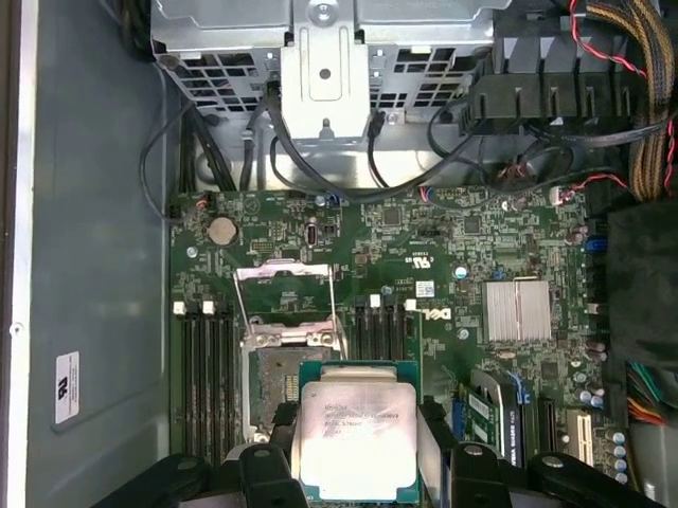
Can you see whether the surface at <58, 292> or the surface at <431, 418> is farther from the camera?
surface at <58, 292>
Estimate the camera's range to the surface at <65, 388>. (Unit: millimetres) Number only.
192
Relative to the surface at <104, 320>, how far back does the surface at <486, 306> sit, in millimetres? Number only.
67
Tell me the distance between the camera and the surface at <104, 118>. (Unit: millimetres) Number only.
226
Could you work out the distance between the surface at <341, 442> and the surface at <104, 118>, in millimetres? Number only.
205
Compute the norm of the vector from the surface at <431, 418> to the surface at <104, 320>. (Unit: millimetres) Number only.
180
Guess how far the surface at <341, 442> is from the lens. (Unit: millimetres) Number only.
153
